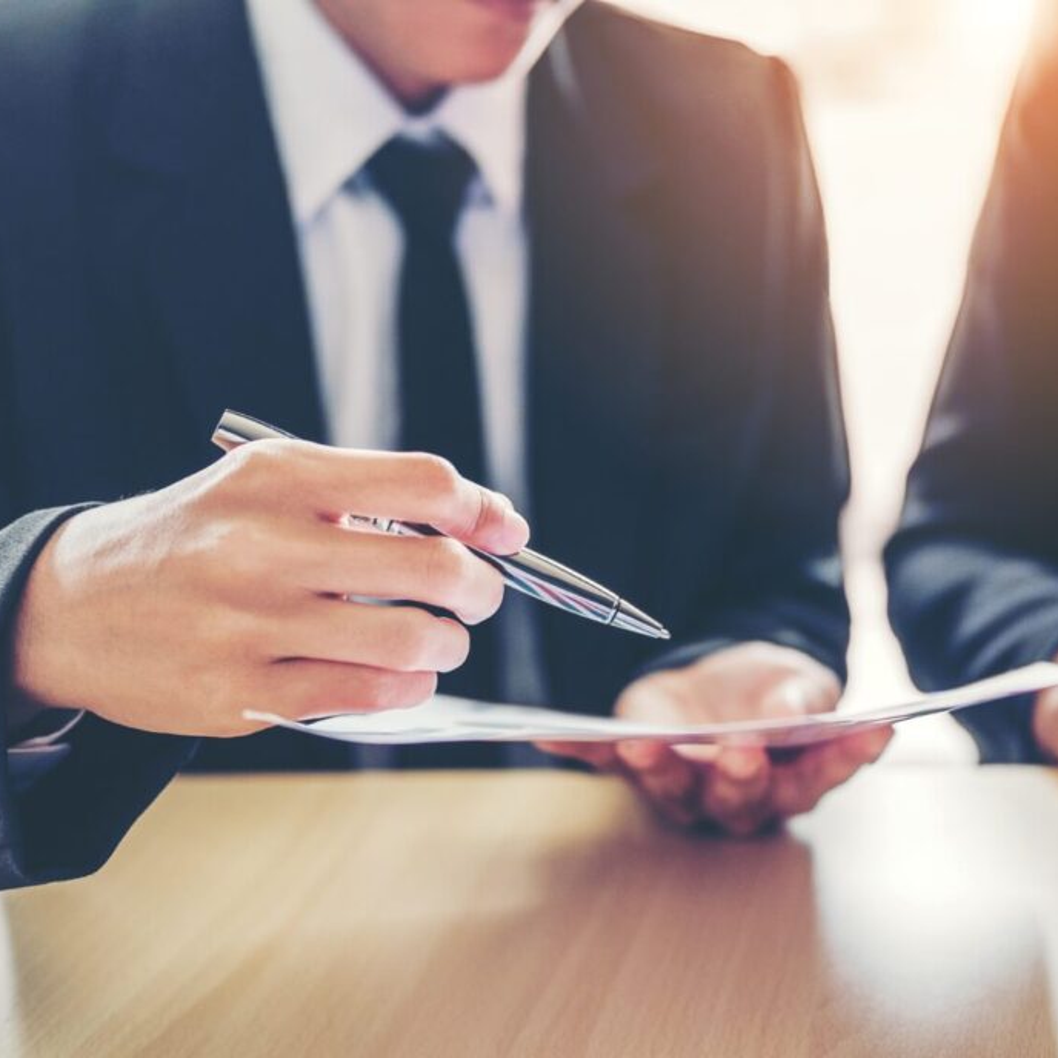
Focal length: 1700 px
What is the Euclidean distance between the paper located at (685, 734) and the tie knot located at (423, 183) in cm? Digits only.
27.4
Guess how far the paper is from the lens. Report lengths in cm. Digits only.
49.0
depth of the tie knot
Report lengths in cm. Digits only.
65.6
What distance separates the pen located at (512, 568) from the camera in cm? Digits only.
48.7
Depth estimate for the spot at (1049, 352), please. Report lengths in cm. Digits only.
76.4
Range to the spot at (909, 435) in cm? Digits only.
78.8
